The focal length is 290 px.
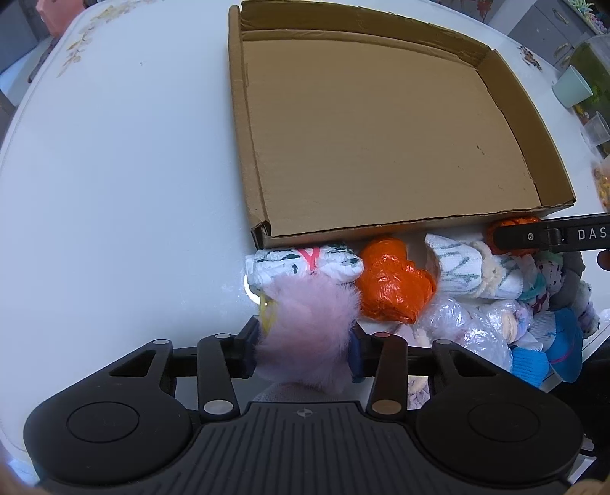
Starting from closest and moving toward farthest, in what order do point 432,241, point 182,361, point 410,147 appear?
point 182,361 → point 432,241 → point 410,147

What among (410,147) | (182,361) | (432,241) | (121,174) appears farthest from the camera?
(410,147)

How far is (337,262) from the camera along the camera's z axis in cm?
15.4

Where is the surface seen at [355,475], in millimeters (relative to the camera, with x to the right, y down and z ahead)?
(10, 41, 41)

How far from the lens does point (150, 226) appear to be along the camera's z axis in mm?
188

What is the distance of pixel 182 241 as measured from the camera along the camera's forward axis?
18.9cm

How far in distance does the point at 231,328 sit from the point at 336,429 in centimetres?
14.3

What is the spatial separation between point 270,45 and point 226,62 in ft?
0.154

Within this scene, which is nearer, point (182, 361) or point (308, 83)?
point (182, 361)

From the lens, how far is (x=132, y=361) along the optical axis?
7.9cm

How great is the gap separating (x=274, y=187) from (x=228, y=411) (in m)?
0.154

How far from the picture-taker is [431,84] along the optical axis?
0.245m

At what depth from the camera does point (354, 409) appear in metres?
0.062

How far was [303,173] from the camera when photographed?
19.6 centimetres

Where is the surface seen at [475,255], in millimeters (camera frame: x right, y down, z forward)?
(113, 0, 161)

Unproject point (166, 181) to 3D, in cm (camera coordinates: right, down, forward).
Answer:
(-10.6, -5.8, 19.6)

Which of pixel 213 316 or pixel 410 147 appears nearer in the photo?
pixel 213 316

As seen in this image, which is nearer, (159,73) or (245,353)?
(245,353)

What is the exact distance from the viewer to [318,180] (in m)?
0.197

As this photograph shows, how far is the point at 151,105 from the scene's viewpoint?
206 millimetres

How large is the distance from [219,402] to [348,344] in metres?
0.076

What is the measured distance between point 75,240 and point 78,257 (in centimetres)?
1.6
